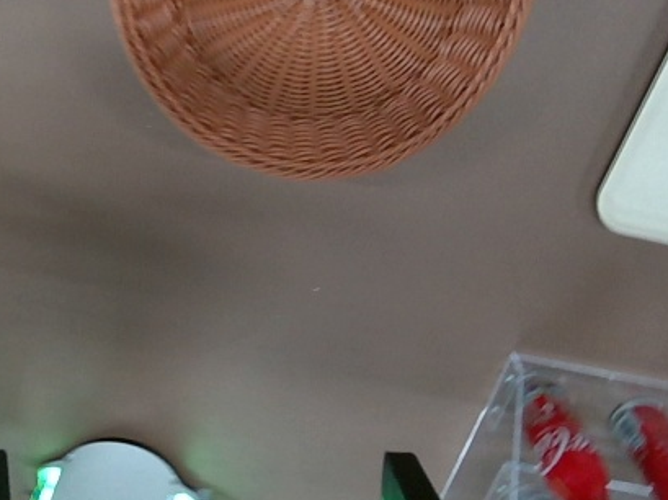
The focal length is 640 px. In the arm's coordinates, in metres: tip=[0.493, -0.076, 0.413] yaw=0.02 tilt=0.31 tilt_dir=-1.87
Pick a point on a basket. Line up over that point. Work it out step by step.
Basket: pixel (325, 5)
Spot straight below the gripper: (276, 107)
Error right in the image ~ 0.038 m
Error up in the image ~ 0.078 m
Image right, in the arm's axes = (cos(yaw), sin(yaw)) = (cos(0.02), sin(0.02)) = (1.000, 0.020)
Image up, in the arm's axes = (-sin(yaw), cos(yaw)) = (-0.020, 1.000)
Move = error right * image right + error up * image up = 0.038 * (1.000, 0.020) + 0.078 * (-0.020, 1.000) = (0.036, 0.079) m
New position = tip + move = (0.493, -0.076) + (0.036, 0.079) = (0.529, 0.003) m
Length of the move = sqrt(0.036**2 + 0.079**2) = 0.087 m
Lined up already (within 0.02 m)? 0.087 >= 0.02, so no
